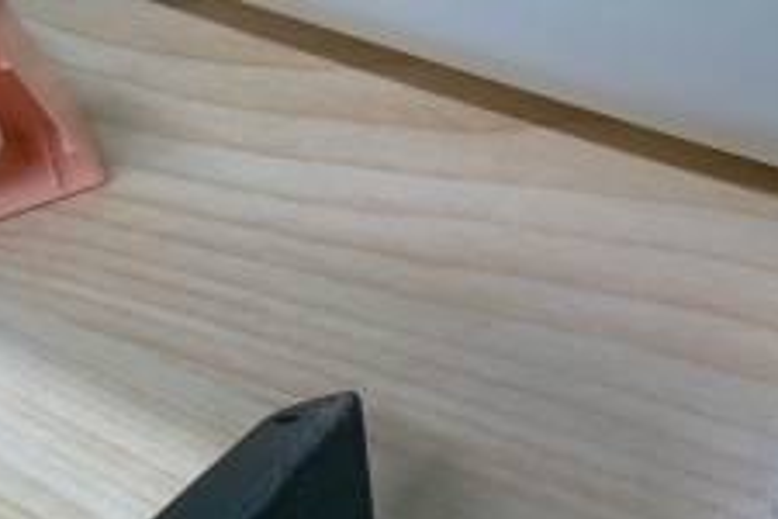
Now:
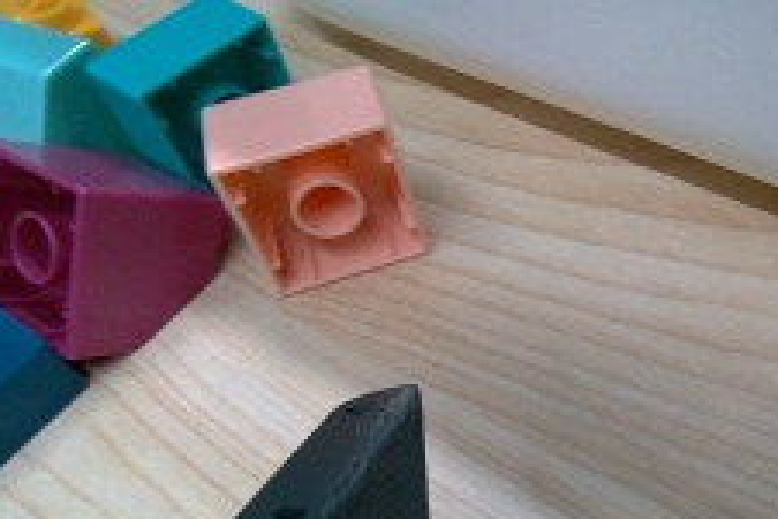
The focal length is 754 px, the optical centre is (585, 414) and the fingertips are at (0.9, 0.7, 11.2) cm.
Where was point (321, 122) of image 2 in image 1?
out of view
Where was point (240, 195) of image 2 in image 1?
out of view
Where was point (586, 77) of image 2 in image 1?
out of view
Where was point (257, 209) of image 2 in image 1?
out of view
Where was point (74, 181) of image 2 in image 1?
out of view
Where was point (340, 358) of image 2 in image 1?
out of view
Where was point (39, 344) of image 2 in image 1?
out of view
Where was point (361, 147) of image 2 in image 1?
out of view
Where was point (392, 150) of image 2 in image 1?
[9, 55]
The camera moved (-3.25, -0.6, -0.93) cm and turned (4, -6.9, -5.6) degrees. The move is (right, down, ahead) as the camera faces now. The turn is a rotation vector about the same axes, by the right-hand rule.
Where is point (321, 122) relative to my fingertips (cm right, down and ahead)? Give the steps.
Match in image 1: out of view, so can't triangulate
Estimated depth ≈ 13.1 cm
Right of the camera = (x − centre x) × depth / focal length = (321 − 585) × 13.1 / 754 = -4.6 cm
Down from the camera = (y − centre y) × depth / focal length = (122 − 414) × 13.1 / 754 = -5.1 cm
Offset = (right, down, depth) − fingertips = (-4.6, -5.1, 13.1) − (0.9, 0.7, 11.2) = (-5.5, -5.8, 1.9) cm
Between the fingers? no
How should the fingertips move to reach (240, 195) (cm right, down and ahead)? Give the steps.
Match in image 1: out of view, so can't triangulate
Estimated depth ≈ 13.4 cm
Right of the camera = (x − centre x) × depth / focal length = (240 − 585) × 13.4 / 754 = -6.1 cm
Down from the camera = (y − centre y) × depth / focal length = (195 − 414) × 13.4 / 754 = -3.9 cm
Offset = (right, down, depth) − fingertips = (-6.1, -3.9, 13.4) − (0.9, 0.7, 11.2) = (-7.0, -4.6, 2.2) cm
Between the fingers? no
